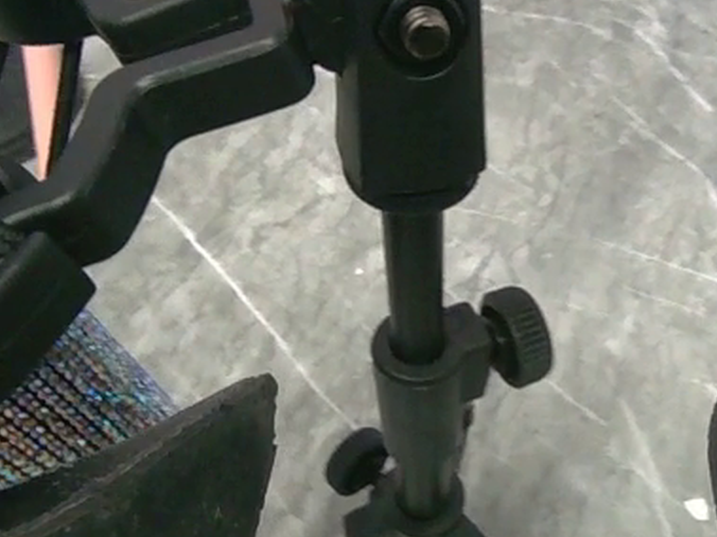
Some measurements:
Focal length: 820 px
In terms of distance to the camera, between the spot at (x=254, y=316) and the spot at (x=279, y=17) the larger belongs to the spot at (x=254, y=316).
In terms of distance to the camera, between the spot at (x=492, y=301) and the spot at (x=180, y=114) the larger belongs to the spot at (x=492, y=301).
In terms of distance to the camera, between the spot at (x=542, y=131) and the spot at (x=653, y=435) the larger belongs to the spot at (x=542, y=131).
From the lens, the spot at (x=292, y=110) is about 0.459 meters away.
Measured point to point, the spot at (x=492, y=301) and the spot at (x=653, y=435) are 0.184 meters apart.
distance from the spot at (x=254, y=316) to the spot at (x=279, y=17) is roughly 0.280 meters
